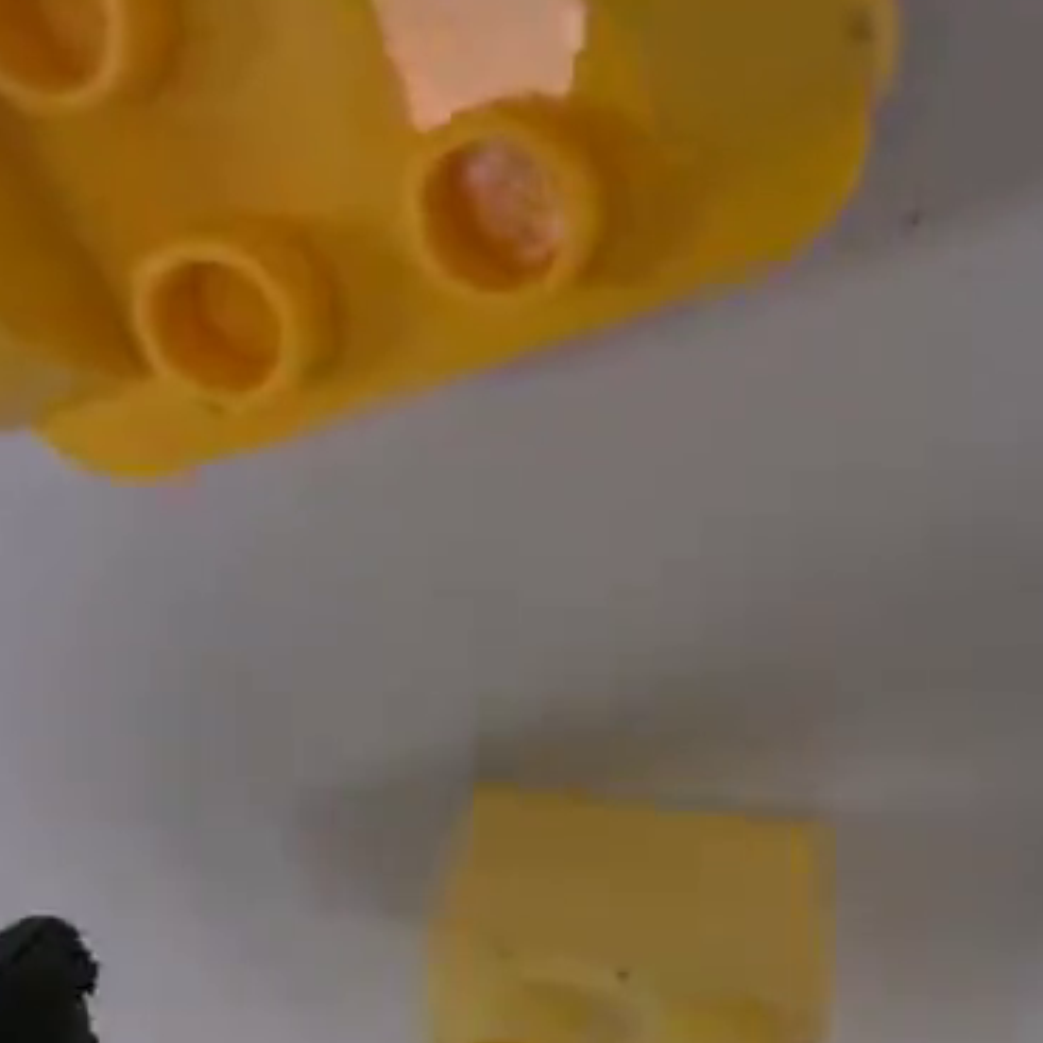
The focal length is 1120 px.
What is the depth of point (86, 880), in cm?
11.7
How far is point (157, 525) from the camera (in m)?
0.092
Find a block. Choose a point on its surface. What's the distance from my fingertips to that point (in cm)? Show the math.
Where the fingertips would meet: at (620, 976), depth ≈ 9.5 cm
Block: at (633, 993), depth ≈ 8.4 cm
Forward = object depth - fingertip depth = 8.4 - 9.5 = -1.1 cm
Right of the fingertips ≈ 0.1 cm
Down from the fingertips ≈ -0.3 cm
Distance = √(forward² + right² + down²) = √((-1.1)² + 0.1² + (-0.3)²) = 1.1 cm
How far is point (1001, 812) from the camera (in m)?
0.097
